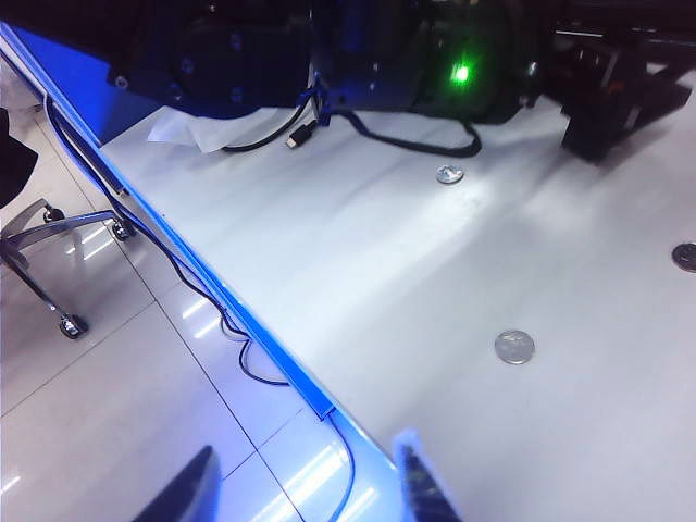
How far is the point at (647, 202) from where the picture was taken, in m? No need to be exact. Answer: 0.28 meters.
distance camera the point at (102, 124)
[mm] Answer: 500 millimeters.
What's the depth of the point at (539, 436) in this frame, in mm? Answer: 221 millimeters.
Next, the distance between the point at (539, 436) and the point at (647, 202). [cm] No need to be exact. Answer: 15 centimeters.
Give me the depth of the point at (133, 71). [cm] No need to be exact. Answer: 21 centimeters.
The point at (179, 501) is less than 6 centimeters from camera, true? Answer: No.
